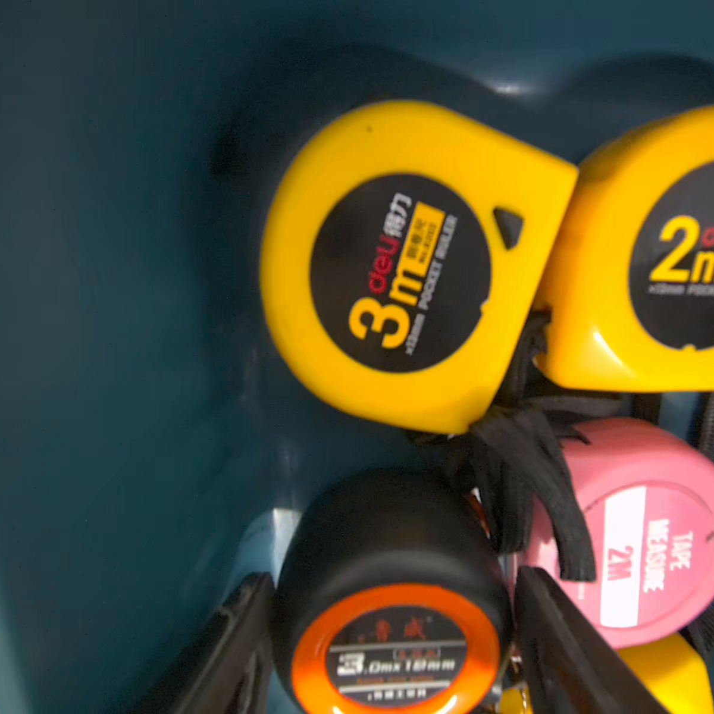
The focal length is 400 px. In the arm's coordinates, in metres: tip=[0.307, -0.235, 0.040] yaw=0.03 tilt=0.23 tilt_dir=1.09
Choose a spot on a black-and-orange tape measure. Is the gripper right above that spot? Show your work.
Black-and-orange tape measure: at (387, 531)
Where the gripper would land: (377, 583)
Error right in the picture ~ 0.001 m
Error up in the picture ~ 0.020 m
Picture right, in the arm's axes = (cos(yaw), sin(yaw)) = (cos(0.03), sin(0.03)) = (1.000, 0.030)
Picture up, in the arm's axes = (-sin(yaw), cos(yaw)) = (-0.030, 1.000)
Move = error right * picture right + error up * picture up = 0.001 * (1.000, 0.030) + 0.020 * (-0.030, 1.000) = (0.000, 0.020) m
New position = tip + move = (0.307, -0.235) + (0.000, 0.020) = (0.307, -0.215) m
Distance to move = sqrt(0.000**2 + 0.020**2) = 0.02000 m
Lined up (within 0.02 m)? 0.02000 >= 0.02, so no
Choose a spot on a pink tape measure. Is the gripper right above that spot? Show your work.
Pink tape measure: at (660, 543)
Where the gripper would land: (377, 583)
Error right in the picture ~ 0.071 m
Error up in the picture ~ 0.005 m
Picture right, in the arm's axes = (cos(yaw), sin(yaw)) = (cos(0.03), sin(0.03)) = (1.000, 0.030)
Picture up, in the arm's axes = (-sin(yaw), cos(yaw)) = (-0.030, 1.000)
Move = error right * picture right + error up * picture up = 0.071 * (1.000, 0.030) + 0.005 * (-0.030, 1.000) = (0.071, 0.007) m
New position = tip + move = (0.307, -0.235) + (0.071, 0.007) = (0.378, -0.228) m
Distance to move = sqrt(0.071**2 + 0.007**2) = 0.071 m
Lined up (within 0.02 m)? 0.071 >= 0.02, so no
